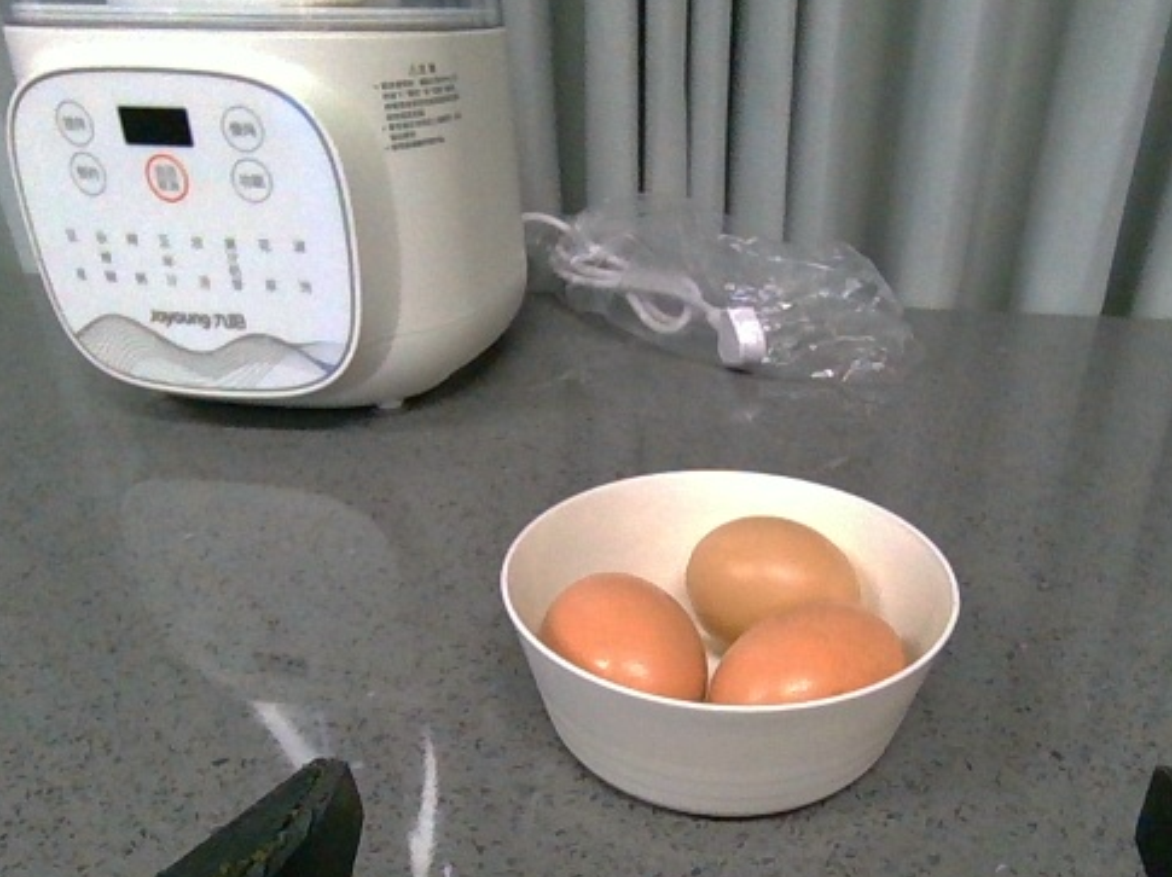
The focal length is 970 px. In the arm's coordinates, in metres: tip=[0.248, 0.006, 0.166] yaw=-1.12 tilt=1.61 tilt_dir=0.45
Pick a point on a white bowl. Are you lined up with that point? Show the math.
White bowl: at (726, 735)
Spot straight below the gripper: below the picture
Gap right in the picture ≈ 0.006 m
Gap up in the picture ≈ 0.090 m
Picture right, in the arm's axes = (cos(yaw), sin(yaw)) = (cos(-1.12), sin(-1.12)) = (0.436, -0.900)
Picture up, in the arm's axes = (-sin(yaw), cos(yaw)) = (0.900, 0.436)
Move = gap right · picture right + gap up · picture up = 0.006 · (0.436, -0.900) + 0.090 · (0.900, 0.436) = (0.084, 0.034) m
Goal = tip + move = (0.248, 0.006) + (0.084, 0.034) = (0.332, 0.040) m
Distance to move = √(0.084² + 0.034²) = 0.091 m
Lined up (within 0.02 m)? 0.091 ≥ 0.02, so no
